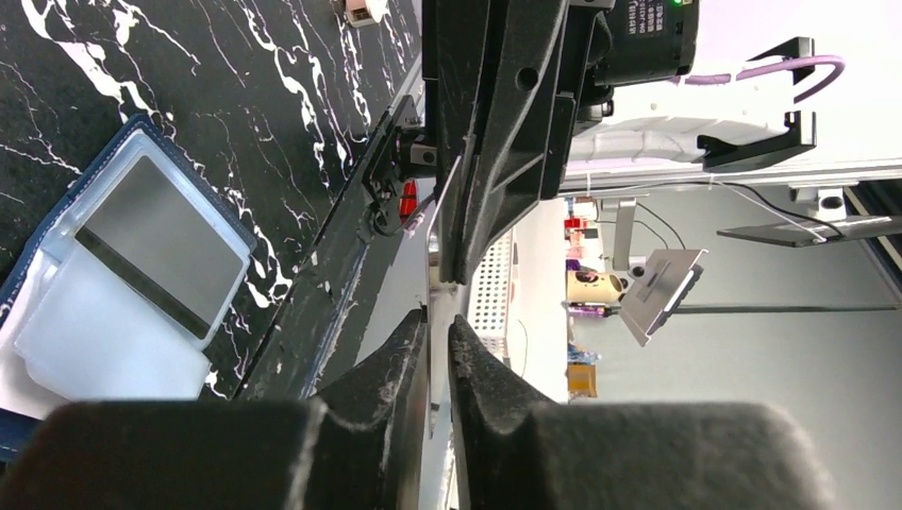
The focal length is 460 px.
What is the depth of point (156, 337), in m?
0.215
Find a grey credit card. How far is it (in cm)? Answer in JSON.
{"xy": [145, 233], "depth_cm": 21.4}
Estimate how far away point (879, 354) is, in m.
3.258
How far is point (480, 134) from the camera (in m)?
0.178
